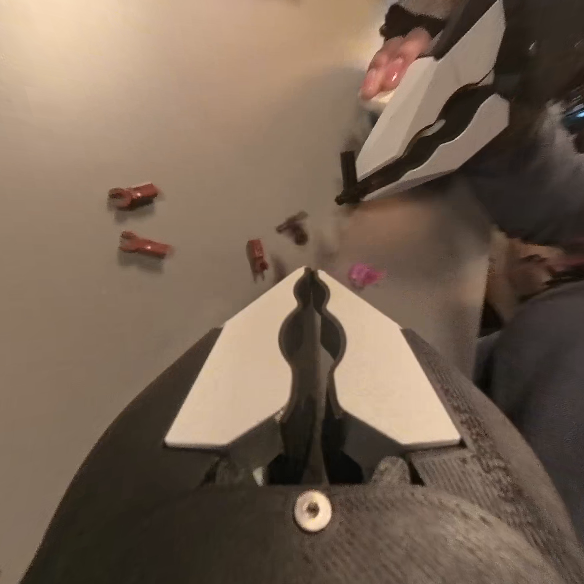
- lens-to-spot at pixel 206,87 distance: 14.0cm
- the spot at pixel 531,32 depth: 14.8cm
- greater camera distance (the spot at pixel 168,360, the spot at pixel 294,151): the spot at pixel 294,151
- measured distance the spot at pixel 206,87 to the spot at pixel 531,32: 16.2cm
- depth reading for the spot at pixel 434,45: 14.3cm
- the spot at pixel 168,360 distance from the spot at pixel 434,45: 18.1cm
